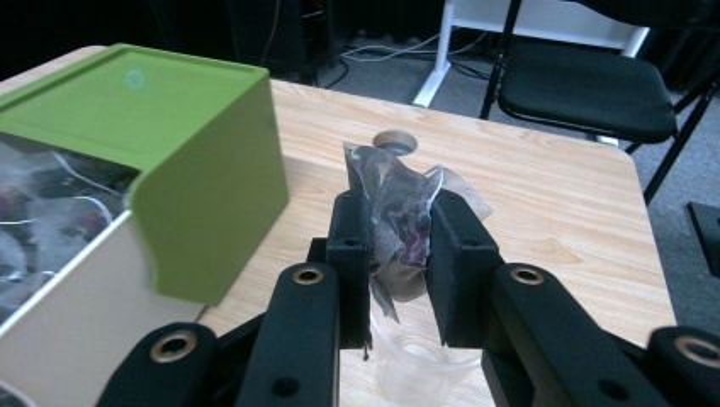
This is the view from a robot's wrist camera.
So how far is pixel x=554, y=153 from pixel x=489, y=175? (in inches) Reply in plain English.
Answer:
Pixel x=554, y=153 and pixel x=489, y=175 are 3.5 inches apart.
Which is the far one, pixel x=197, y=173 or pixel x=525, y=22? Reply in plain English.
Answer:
Measured from the camera, the farther of pixel x=197, y=173 and pixel x=525, y=22 is pixel x=525, y=22.
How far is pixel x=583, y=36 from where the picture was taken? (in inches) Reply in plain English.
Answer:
Judging by eye, pixel x=583, y=36 is 59.4 inches from the camera.
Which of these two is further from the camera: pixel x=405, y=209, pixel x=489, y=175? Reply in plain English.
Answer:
Between pixel x=405, y=209 and pixel x=489, y=175, the one lying at greater depth is pixel x=489, y=175.
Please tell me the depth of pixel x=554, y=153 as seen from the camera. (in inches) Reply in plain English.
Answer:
The estimated depth of pixel x=554, y=153 from the camera is 15.9 inches.
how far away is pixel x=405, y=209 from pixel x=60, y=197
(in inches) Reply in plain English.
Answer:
Pixel x=60, y=197 and pixel x=405, y=209 are 8.5 inches apart.
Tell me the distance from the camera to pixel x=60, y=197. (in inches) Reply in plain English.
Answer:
The camera sees pixel x=60, y=197 at a depth of 8.3 inches.
